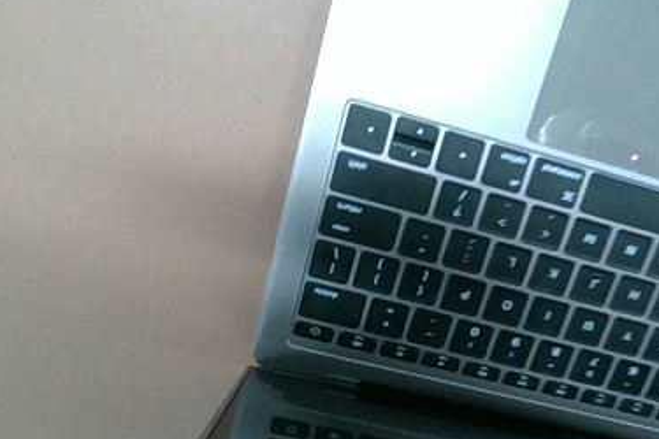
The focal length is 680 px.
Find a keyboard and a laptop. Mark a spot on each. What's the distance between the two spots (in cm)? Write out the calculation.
Keyboard: pixel (480, 260), depth ≈ 28.2 cm
Laptop: pixel (617, 216), depth ≈ 27.9 cm
Gap across the image ≈ 5.9 cm
Depth gap = 28.2 - 27.9 = 0.3 cm
Distance = sqrt(gap across the image^2 + depth gap^2) = sqrt(5.9^2 + 0.3^2) = 5.9 cm
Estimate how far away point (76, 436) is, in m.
0.307
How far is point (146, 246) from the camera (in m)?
0.280
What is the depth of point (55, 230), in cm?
27.5
